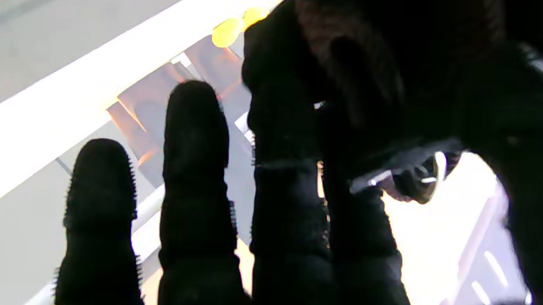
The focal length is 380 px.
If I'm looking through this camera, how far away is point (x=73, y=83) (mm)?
380
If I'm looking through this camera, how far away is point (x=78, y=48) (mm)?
389
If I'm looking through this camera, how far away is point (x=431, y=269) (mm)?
599
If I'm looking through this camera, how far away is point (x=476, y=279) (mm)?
654
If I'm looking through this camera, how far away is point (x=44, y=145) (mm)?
360
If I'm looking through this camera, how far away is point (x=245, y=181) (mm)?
446
